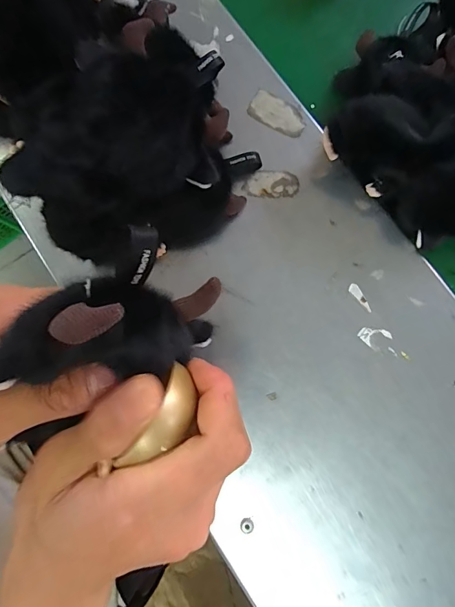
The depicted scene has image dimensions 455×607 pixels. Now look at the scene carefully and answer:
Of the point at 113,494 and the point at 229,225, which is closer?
the point at 113,494

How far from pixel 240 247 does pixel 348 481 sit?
0.589 feet

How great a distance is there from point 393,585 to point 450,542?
0.046m

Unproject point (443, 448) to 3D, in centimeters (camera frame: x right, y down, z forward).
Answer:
(14.9, 9.9, 27.7)

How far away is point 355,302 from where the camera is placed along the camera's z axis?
0.960 ft

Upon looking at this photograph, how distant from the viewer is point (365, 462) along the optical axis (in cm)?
27.7

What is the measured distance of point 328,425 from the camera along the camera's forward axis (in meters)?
0.281

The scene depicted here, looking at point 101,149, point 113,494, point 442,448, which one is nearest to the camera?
point 113,494

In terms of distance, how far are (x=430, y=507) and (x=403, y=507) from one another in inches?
0.69

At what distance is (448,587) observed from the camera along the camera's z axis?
264 mm

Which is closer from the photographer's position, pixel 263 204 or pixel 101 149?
pixel 101 149

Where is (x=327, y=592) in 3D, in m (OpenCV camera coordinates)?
(0.065, 0.187, 0.270)

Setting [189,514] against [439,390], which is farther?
[439,390]

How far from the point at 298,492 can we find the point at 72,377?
18.3cm

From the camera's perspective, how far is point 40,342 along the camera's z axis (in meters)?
0.151

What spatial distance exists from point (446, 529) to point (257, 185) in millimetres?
273

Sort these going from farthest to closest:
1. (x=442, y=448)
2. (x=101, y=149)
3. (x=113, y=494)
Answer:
1. (x=442, y=448)
2. (x=101, y=149)
3. (x=113, y=494)

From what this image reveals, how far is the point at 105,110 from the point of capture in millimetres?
213

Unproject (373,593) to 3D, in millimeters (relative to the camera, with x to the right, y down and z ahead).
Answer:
(95, 187, 269)

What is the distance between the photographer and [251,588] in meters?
0.269

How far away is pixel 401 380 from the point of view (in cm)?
28.4

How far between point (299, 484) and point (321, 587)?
2.49 inches

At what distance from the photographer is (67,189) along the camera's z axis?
8.55 inches
